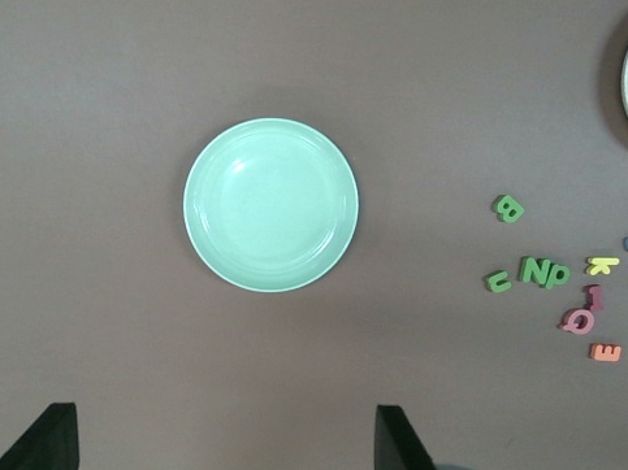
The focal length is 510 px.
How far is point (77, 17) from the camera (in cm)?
56.5
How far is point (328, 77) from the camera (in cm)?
57.9
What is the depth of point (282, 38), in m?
0.572
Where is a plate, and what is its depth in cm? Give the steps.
Pixel: (272, 188)
Edge pixels: (183, 205), (358, 205)
Size in the image = 358 - 183 = 175 px
Physical size: about 20.0 cm
Depth = focal length * physical size / size in the image = 510 * 20.0 / 175 = 58.3 cm
